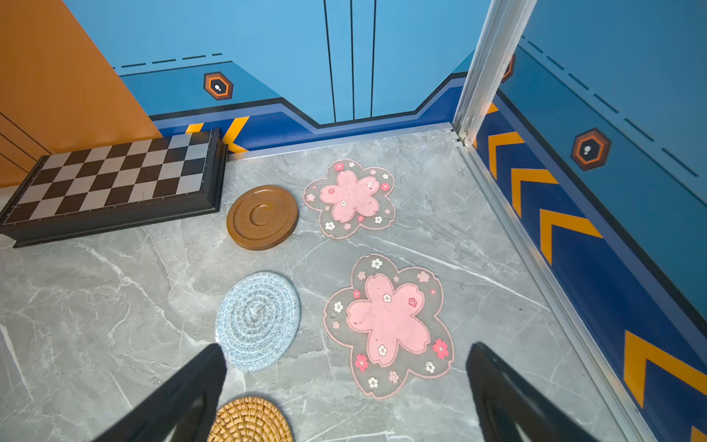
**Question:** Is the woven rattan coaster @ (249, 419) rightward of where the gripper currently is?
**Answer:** No.

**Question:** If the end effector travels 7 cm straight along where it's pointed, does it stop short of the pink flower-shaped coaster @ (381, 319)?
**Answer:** Yes.

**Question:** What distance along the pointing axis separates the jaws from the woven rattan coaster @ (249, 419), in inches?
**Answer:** Around 3.1 in.

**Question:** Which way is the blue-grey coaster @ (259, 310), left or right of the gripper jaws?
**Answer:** Left.

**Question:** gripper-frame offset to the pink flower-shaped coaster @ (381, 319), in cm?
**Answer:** Right by 4.8 cm, down by 15.7 cm, forward by 15.5 cm.

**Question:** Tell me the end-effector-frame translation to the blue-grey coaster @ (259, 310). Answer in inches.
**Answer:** Left by 4.2 in, down by 6.1 in, forward by 6.6 in.

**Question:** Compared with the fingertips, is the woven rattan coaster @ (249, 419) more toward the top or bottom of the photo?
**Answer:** Bottom.

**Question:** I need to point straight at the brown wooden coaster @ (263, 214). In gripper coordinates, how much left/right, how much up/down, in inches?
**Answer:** Left by 4.9 in, down by 3.5 in.

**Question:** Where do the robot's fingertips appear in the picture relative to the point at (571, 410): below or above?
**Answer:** Above.

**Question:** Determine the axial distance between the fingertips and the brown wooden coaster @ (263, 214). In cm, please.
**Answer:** Around 28.9 cm.

